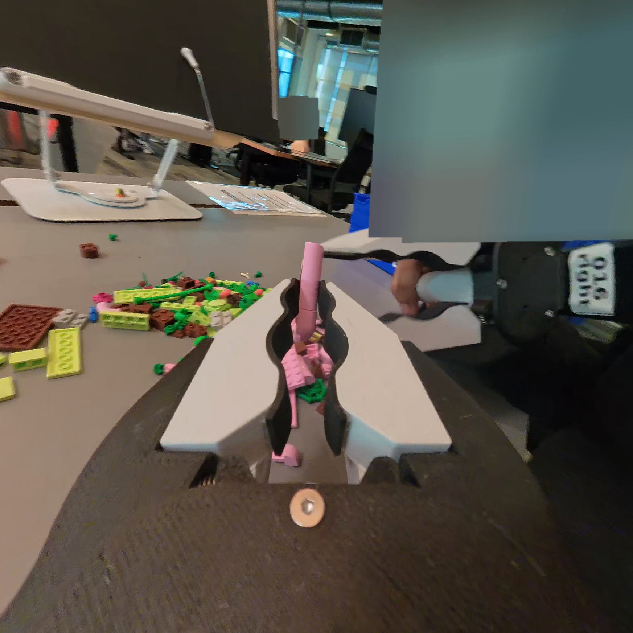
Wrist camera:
the spot at pixel column 188, row 367 range from camera ... 8.3 cm
lens-to-spot at pixel column 216, row 54 distance ... 39.1 cm
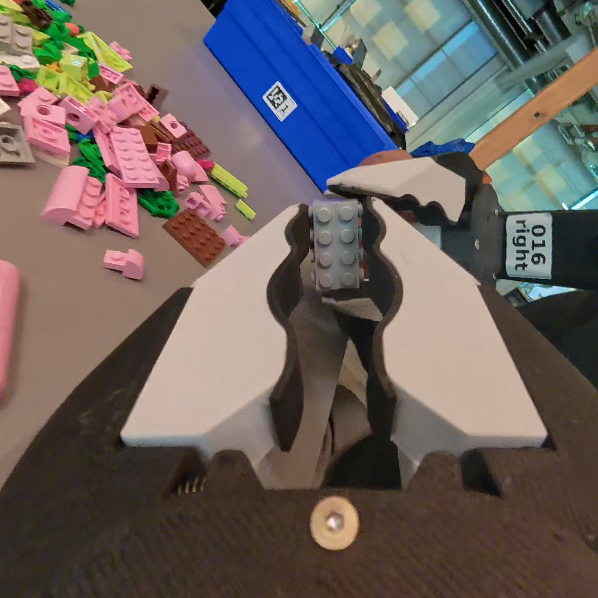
the spot at pixel column 316, row 279 range from camera ... 14.5 cm
lens-to-spot at pixel column 560, row 452 distance ... 6.2 cm
